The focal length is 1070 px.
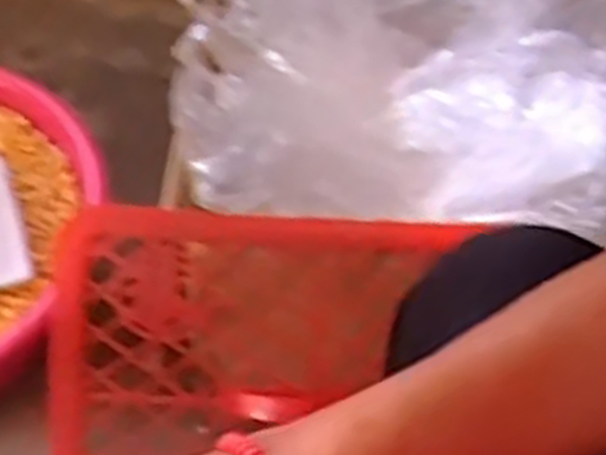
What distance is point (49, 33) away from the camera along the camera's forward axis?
116.2 centimetres

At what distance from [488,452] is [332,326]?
16.01 inches

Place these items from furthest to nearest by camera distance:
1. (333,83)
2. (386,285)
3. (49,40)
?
(49,40)
(333,83)
(386,285)

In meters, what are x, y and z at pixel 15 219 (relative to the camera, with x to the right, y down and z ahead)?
(-0.226, -0.006, 0.847)

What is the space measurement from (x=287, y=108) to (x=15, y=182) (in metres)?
0.263

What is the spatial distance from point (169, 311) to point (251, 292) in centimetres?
5.9

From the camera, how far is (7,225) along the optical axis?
83.5 cm

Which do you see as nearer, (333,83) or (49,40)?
(333,83)

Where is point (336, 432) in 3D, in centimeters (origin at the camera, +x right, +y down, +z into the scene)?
(1.0, 6.0, 31.7)

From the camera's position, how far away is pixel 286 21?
0.832 m

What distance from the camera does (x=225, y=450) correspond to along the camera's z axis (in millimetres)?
325

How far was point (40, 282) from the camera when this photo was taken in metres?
0.813

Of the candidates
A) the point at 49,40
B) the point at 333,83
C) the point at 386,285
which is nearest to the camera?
the point at 386,285

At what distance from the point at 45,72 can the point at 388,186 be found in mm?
556

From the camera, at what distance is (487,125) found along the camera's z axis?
756 mm

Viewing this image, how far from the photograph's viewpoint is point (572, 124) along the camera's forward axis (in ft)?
2.378

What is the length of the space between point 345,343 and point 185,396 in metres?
0.118

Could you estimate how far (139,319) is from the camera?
75.0 cm

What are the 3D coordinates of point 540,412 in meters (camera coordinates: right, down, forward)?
(0.075, 0.058, 0.338)

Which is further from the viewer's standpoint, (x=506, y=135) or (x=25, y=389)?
(x=25, y=389)

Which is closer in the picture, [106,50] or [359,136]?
[359,136]

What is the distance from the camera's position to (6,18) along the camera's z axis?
3.844 feet

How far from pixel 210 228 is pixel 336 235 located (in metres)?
0.087
